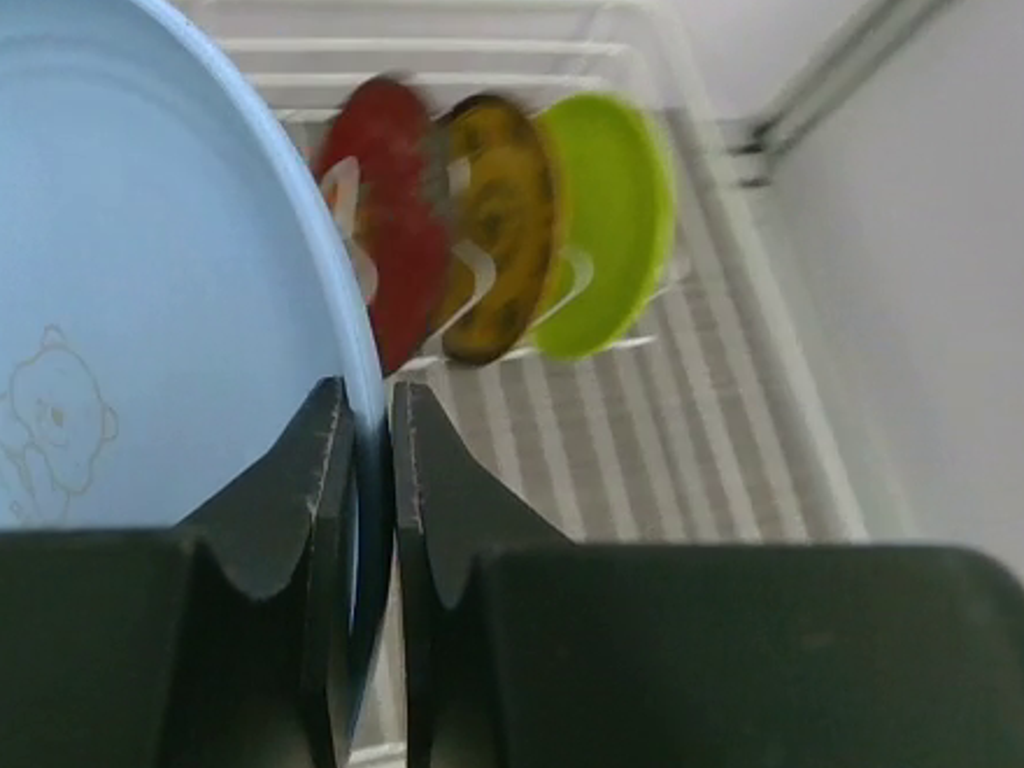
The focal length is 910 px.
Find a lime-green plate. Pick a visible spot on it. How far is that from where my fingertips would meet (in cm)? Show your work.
Where the fingertips would meet: at (374, 404), depth ≈ 14.9 cm
Lime-green plate: at (608, 145), depth ≈ 50.0 cm
Forward = object depth - fingertip depth = 50.0 - 14.9 = 35.1 cm
Right of the fingertips ≈ 12.2 cm
Down from the fingertips ≈ -10.0 cm
Total distance = √(forward² + right² + down²) = √(35.1² + 12.2² + (-10.0)²) = 38.5 cm
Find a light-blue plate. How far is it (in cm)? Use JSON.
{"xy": [33, 273], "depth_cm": 19.3}
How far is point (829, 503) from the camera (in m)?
0.564
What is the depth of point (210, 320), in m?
0.169
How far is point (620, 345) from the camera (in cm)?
57.3
